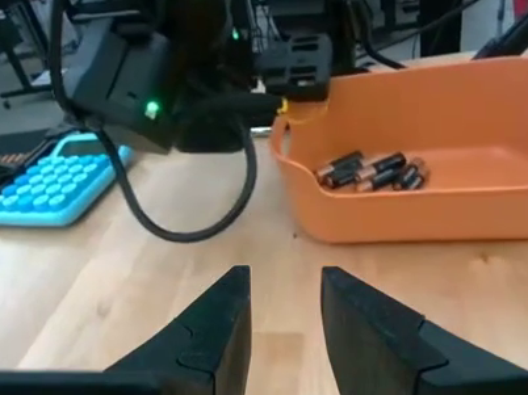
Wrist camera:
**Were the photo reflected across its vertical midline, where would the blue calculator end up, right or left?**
right

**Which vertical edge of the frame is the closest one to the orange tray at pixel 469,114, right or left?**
right

